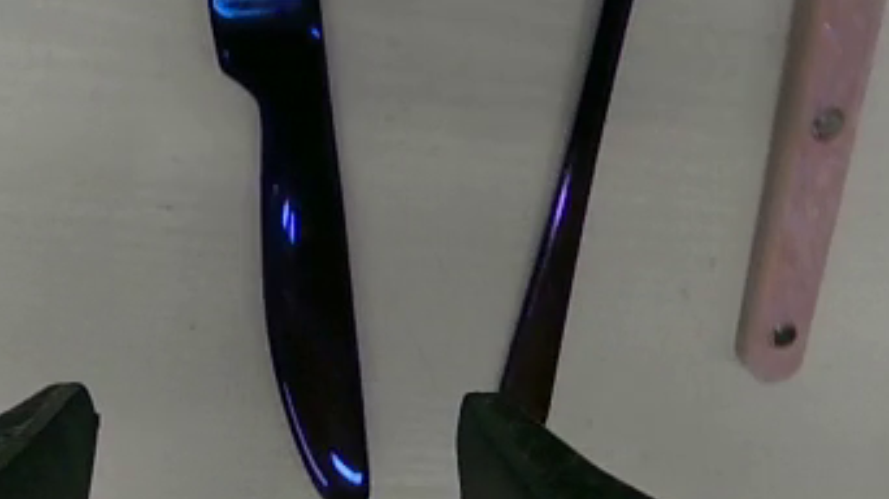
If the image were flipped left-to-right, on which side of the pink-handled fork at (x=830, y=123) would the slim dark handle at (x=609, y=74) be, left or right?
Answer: right
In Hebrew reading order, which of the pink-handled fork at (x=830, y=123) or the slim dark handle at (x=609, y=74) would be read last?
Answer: the slim dark handle
